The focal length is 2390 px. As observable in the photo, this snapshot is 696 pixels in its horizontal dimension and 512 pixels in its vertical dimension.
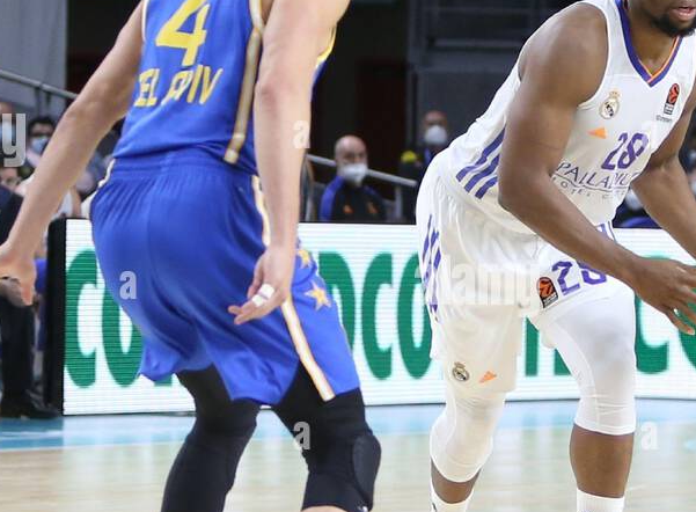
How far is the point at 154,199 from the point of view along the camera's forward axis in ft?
18.7

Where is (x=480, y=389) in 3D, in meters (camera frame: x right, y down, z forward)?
(0.43, 0.43, 7.72)

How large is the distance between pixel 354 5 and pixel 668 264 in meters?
23.3

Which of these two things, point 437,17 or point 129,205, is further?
point 437,17

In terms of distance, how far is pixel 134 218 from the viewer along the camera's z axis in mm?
5718

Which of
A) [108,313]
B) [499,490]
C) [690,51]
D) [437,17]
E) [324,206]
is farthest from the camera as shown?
[437,17]

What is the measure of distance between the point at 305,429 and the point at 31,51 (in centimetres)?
1925

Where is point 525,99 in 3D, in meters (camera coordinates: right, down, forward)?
(0.54, -0.48, 7.34)

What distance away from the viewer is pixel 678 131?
25.7 feet

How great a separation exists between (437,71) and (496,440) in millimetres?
10162

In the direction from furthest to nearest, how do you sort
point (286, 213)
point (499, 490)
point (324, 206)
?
point (324, 206) > point (499, 490) > point (286, 213)

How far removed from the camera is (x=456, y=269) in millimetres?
7855

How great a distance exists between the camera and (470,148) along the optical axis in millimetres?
7894

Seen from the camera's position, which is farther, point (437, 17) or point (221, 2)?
point (437, 17)

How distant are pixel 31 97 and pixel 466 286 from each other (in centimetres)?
1652

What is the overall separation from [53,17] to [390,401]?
28.4 ft

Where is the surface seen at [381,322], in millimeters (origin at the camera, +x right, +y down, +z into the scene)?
(246, 489, 17568)

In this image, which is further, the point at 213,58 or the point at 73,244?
the point at 73,244

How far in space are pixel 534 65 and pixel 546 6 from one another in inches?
691

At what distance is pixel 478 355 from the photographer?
767 cm

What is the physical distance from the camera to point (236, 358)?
5.65 metres

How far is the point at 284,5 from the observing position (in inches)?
220

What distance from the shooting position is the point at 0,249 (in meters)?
5.88
